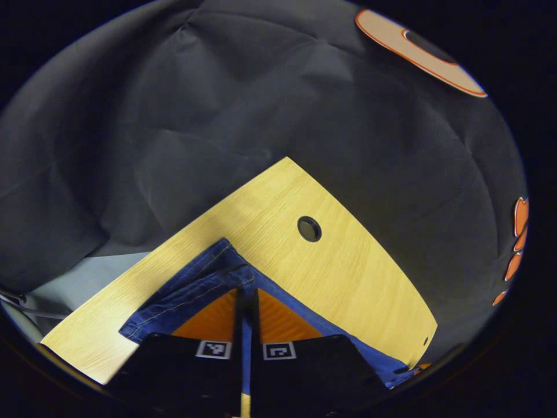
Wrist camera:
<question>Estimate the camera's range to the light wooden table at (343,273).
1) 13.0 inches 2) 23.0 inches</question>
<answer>1) 13.0 inches</answer>
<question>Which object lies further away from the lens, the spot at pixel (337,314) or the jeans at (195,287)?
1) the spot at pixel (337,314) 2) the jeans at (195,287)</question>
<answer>1) the spot at pixel (337,314)</answer>
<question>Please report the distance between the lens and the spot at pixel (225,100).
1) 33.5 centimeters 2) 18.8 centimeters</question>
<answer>1) 33.5 centimeters</answer>
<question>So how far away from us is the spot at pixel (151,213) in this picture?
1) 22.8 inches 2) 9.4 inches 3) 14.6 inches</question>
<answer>1) 22.8 inches</answer>
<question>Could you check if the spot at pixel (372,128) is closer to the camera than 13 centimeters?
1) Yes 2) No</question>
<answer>2) No</answer>
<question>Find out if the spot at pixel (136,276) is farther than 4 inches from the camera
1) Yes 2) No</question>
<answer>1) Yes</answer>
